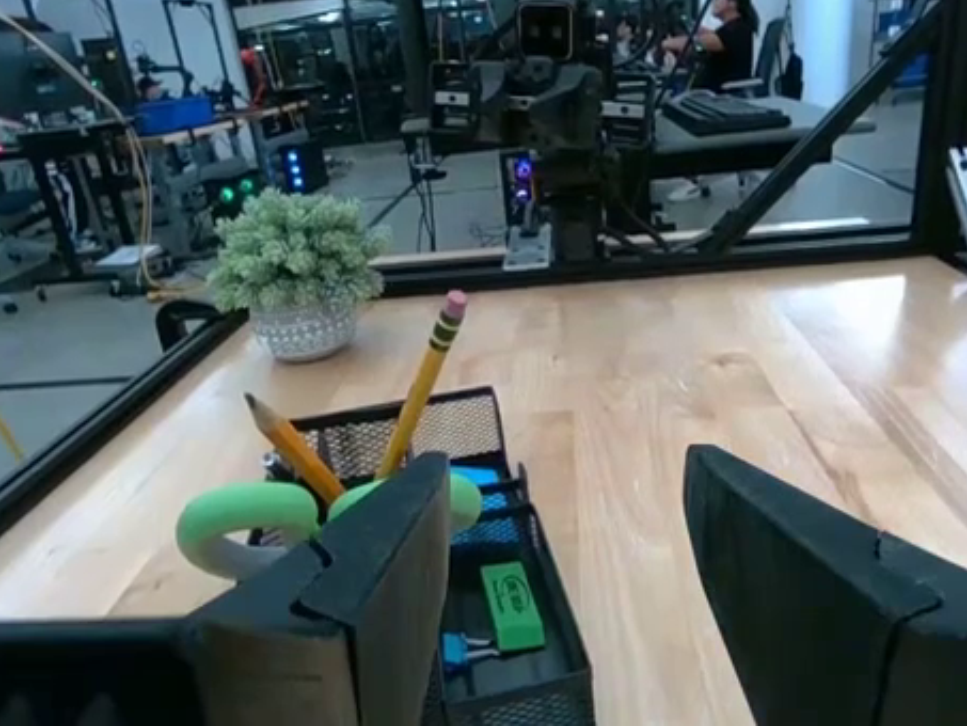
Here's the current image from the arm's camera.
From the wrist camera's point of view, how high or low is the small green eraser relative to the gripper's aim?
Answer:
Down by 6.4 inches
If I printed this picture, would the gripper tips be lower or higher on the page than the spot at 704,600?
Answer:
Higher
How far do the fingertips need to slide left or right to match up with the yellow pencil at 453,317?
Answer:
Left by 1.0 inches
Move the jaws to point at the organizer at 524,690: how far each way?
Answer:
Left by 0.1 inches; down by 5.6 inches
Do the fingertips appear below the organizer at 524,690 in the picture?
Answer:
No
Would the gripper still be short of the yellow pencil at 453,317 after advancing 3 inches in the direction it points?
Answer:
Yes
